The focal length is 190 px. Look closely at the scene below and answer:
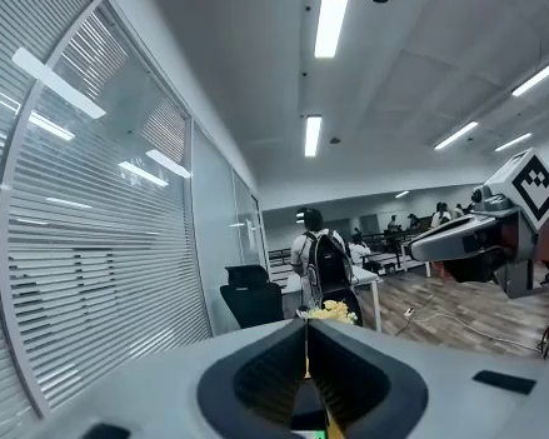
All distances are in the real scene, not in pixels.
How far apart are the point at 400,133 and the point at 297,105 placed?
2.991 m

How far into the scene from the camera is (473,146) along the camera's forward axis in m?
3.939

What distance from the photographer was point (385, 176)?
173.45 inches

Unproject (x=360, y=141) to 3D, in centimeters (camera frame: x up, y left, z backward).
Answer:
(208.9, -222.1, -446.6)

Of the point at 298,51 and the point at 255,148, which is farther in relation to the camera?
the point at 255,148

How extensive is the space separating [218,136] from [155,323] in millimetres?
1966

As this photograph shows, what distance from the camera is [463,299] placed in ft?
5.636

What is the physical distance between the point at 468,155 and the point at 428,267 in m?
4.456

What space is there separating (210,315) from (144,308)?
64.2 cm

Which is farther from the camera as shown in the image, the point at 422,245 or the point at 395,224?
the point at 395,224

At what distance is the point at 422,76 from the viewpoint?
224.6 cm

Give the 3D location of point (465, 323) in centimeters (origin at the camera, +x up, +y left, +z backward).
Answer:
(-115.5, -206.9, -127.2)

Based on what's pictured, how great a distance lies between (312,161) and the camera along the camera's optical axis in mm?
4600

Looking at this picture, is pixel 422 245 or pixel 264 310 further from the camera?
pixel 264 310

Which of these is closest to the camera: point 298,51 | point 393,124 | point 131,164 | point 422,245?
point 422,245

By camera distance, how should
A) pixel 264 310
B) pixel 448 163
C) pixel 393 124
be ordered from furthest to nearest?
pixel 448 163
pixel 393 124
pixel 264 310

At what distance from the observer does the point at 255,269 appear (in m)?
1.340

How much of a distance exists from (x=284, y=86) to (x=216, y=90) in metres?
1.118

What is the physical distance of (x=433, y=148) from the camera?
4.219 m

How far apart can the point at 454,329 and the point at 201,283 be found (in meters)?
2.512

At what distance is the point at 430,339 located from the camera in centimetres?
131.4

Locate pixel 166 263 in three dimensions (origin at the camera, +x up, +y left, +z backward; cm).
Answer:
(-23.5, 60.1, -98.7)

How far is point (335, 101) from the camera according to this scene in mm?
3100
